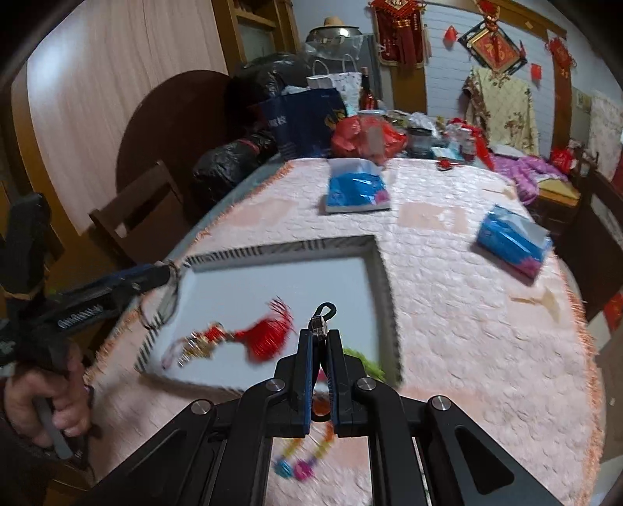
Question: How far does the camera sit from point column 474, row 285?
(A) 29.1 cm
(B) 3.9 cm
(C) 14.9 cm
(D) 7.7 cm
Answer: (A) 29.1 cm

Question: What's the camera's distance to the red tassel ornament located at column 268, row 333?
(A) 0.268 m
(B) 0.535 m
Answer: (A) 0.268 m

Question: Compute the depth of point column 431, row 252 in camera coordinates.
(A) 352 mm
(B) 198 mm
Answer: (A) 352 mm

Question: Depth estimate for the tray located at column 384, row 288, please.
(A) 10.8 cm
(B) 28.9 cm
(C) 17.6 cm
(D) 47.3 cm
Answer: (B) 28.9 cm

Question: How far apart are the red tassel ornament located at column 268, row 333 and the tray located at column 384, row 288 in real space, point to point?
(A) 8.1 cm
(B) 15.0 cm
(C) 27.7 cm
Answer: (B) 15.0 cm

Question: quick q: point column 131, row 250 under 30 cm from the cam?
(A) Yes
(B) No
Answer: (B) No

